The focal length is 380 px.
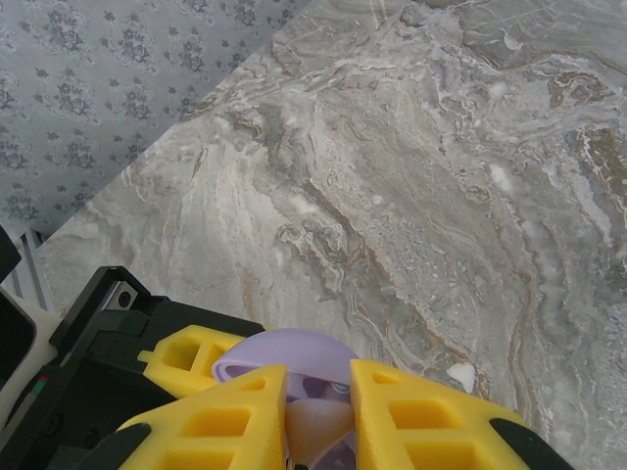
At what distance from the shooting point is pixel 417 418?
72mm

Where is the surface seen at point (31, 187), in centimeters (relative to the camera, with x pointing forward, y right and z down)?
(55.8, -41.8, -6.9)

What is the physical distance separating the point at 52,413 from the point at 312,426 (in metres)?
0.084

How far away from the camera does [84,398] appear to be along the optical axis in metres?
0.123

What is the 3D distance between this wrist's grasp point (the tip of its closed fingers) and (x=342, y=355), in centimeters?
0.8

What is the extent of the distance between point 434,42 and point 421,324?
1.132 ft

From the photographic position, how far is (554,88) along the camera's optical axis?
1.212ft

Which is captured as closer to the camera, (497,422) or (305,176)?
(497,422)

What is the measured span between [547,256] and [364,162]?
7.73 inches

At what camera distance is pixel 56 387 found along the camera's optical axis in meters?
0.116

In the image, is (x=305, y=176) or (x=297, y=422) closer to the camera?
(x=297, y=422)

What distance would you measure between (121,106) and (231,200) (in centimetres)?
27.1

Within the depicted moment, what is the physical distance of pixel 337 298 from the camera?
13.77 inches

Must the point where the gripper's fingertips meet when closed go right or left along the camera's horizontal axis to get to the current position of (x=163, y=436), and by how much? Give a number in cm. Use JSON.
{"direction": "left", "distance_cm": 2.5}

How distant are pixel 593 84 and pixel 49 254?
2.261 feet

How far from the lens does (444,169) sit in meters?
0.372

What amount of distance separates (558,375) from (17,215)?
69.6 centimetres

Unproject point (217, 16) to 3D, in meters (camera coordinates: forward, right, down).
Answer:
(0.584, -0.152, -0.336)

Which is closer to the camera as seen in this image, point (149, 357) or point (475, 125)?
point (149, 357)

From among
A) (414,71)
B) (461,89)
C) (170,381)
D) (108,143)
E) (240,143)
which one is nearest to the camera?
(170,381)

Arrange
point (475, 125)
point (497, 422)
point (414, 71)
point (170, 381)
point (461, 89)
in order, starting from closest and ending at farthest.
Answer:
point (497, 422) → point (170, 381) → point (475, 125) → point (461, 89) → point (414, 71)

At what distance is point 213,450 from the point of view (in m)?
0.058

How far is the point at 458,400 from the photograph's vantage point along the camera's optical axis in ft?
0.227

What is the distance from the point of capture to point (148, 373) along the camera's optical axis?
0.380ft

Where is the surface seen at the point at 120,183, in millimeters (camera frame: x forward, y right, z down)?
(559, -287, -75)

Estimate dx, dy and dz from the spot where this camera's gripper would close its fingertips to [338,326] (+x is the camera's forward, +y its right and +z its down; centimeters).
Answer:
(24.3, 1.9, 4.5)

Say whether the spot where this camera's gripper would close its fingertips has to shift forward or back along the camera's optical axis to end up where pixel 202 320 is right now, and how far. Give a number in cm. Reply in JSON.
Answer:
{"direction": "forward", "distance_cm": 3.4}
